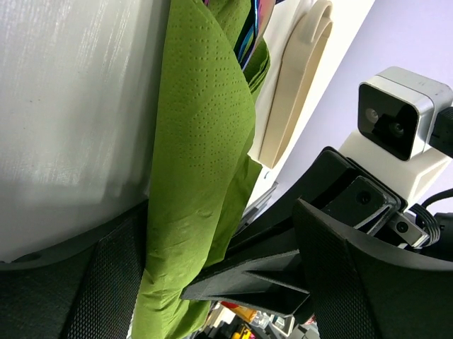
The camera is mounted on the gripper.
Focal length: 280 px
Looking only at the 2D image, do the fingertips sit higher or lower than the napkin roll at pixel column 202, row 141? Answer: Lower.
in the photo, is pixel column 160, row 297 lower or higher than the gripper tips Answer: Lower.
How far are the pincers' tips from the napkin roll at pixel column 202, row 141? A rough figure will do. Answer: Roughly 2in.
